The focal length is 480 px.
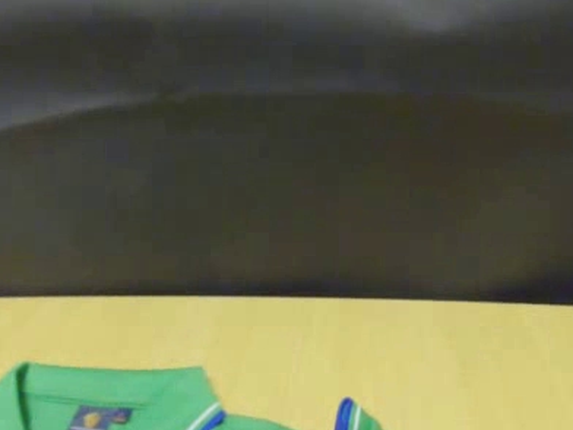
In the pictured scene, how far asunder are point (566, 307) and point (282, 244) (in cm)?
25.4

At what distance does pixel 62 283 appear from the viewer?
0.413 meters

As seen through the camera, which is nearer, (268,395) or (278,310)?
(268,395)

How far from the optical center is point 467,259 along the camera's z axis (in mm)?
365

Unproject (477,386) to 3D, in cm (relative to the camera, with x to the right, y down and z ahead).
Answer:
(12.4, 12.1, 26.6)

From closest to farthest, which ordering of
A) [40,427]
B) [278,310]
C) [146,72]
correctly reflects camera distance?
[40,427] < [146,72] < [278,310]

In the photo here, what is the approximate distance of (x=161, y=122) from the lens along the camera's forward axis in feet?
1.116

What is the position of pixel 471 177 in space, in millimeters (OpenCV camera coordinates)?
(134, -38, 334)

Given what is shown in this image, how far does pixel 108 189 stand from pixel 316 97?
179 millimetres

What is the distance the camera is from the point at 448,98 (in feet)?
1.023

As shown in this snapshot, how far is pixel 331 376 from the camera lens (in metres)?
0.285

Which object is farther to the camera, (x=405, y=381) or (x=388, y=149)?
(x=388, y=149)

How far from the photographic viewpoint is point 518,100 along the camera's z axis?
30.4 cm

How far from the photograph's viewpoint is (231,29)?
308 mm

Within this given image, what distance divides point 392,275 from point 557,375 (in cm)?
16.1

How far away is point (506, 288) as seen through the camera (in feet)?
1.221

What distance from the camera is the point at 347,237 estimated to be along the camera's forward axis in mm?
369

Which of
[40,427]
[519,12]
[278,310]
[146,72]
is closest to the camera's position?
[40,427]

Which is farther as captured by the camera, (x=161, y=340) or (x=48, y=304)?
(x=48, y=304)

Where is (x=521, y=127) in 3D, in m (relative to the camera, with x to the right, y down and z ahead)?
(0.164, -0.083, 0.312)

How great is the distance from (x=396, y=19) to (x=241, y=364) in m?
0.288

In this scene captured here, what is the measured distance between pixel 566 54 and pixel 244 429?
14.11 inches

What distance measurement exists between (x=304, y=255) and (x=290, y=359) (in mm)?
104
